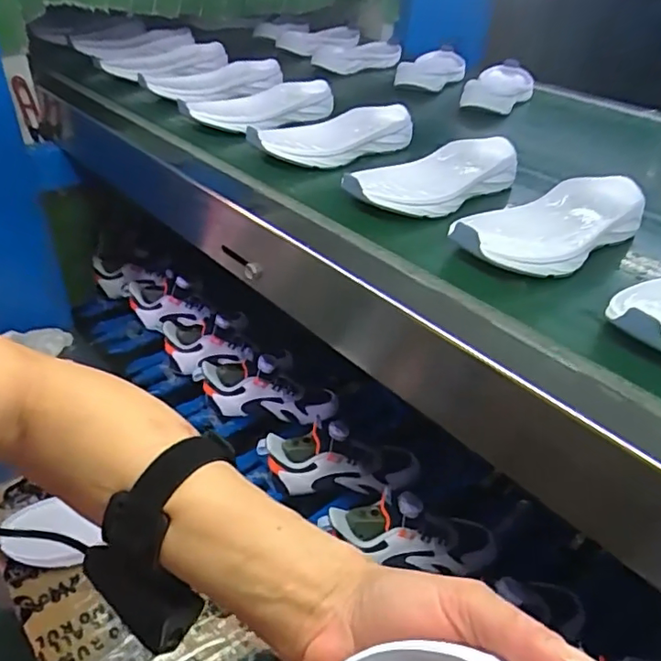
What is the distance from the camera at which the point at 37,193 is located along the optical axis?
0.843 metres

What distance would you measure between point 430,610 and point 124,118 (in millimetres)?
698

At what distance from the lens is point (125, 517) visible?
11.48 inches

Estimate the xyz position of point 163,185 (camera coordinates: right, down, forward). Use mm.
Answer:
(-178, -155, 604)

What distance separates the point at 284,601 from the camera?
0.260 m

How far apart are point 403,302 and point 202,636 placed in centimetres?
41.8

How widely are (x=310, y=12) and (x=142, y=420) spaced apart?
3.215ft

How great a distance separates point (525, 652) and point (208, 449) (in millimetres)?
188

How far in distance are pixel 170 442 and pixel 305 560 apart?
9.7 centimetres

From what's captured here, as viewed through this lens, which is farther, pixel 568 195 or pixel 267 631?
pixel 568 195

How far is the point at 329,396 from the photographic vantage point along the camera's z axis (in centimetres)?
86.3

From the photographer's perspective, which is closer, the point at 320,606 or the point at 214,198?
the point at 320,606

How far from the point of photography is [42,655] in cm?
55.4

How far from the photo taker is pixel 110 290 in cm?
106.8

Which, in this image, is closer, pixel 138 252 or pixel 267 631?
pixel 267 631

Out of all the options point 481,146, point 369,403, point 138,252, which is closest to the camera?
point 481,146

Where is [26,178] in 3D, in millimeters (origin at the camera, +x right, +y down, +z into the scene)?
(-446, -222, 830)

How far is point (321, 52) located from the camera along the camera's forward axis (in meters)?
1.002

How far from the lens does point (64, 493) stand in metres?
0.320

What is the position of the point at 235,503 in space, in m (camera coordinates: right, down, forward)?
(-0.048, 0.088, 0.289)

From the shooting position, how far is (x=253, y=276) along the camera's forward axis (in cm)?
54.1

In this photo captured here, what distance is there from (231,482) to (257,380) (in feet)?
1.715

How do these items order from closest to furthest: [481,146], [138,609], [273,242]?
[138,609], [273,242], [481,146]
